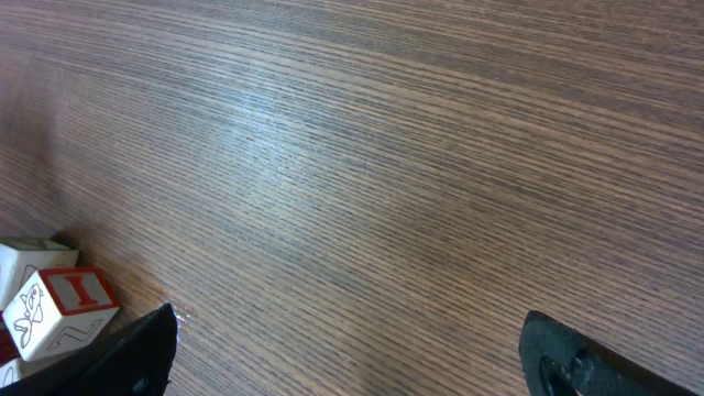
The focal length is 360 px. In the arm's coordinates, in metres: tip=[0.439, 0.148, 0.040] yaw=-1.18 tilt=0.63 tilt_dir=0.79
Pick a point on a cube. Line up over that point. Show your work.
Cube: pixel (64, 306)
Spot straight below the gripper: (383, 302)
Offset right in the image ≈ -0.143 m
Offset up in the image ≈ -0.006 m
Image right, in the arm's axes = (cos(yaw), sin(yaw)) = (cos(-1.18), sin(-1.18)) = (0.381, -0.925)
Image up, in the arm's axes = (-sin(yaw), cos(yaw)) = (0.925, 0.381)
Move = offset right × image right + offset up × image up = -0.143 × (0.381, -0.925) + (-0.006) × (0.925, 0.381) = (-0.060, 0.130) m
Goal = tip + move = (0.439, 0.148) + (-0.060, 0.130) = (0.379, 0.278) m
Distance to move = √((-0.060)² + 0.130²) = 0.143 m
Lined up before moving (within 0.02 m)? 0.143 ≥ 0.02, so no
